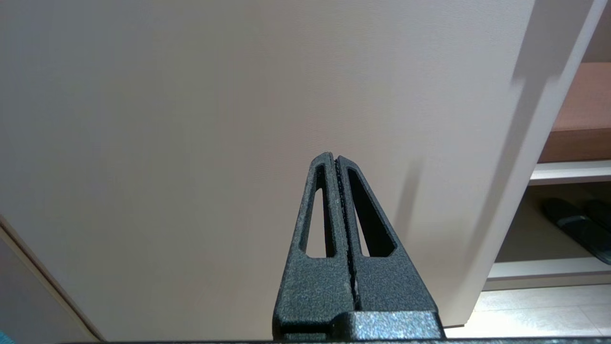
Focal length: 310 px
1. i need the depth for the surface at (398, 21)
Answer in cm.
approx. 40.3 cm
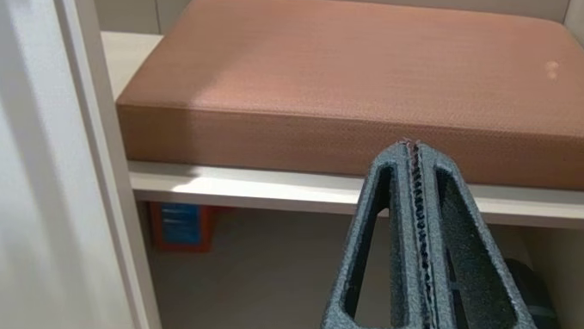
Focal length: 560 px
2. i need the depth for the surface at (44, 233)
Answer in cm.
approx. 64.8 cm
